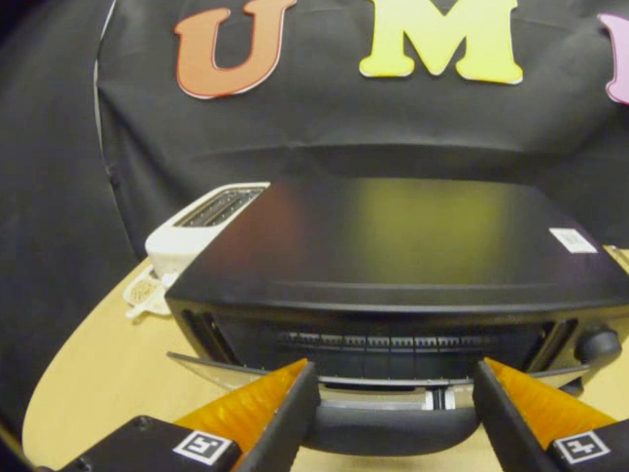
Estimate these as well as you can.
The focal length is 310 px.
> Where along the depth axis is the toaster oven at 399,283, counting from the camera? Give it in centimetres. Leave out the unit.
16.7
> Kindly provide the distance between the toaster oven at 399,283 and the point at 265,66. Give it in centimetres. Leave out the unit.
62.9
> Which of these two is further from the camera: the point at 265,66, the point at 512,400?
point at 265,66
> Which of these two is further from the camera: the point at 278,386, the point at 155,203?
point at 155,203
> So which is further, the point at 625,335 or the point at 493,229?
point at 493,229
> In this picture, how far from the camera is the point at 364,271? Give it in centimetres. Leave out the unit.
18.3
